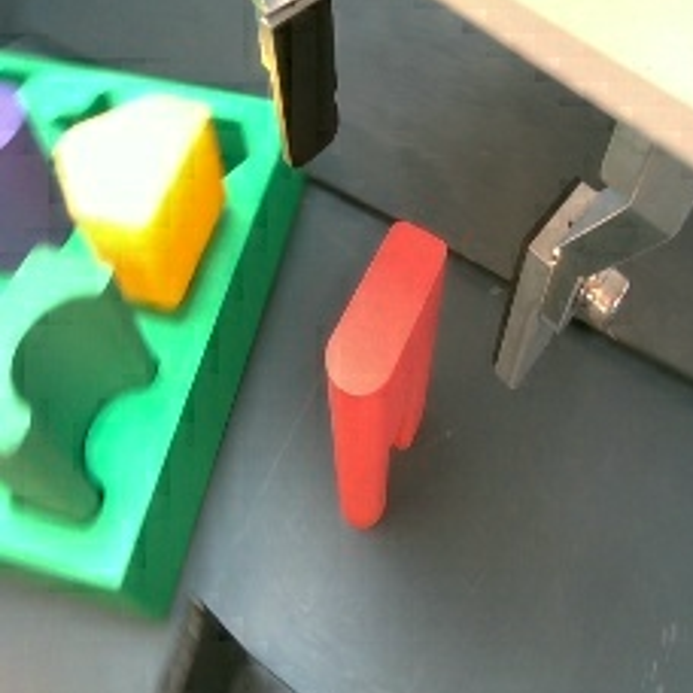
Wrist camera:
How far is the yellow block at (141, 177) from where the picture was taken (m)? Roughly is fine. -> 0.20 meters.
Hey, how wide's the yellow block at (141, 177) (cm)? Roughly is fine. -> 7 centimeters.
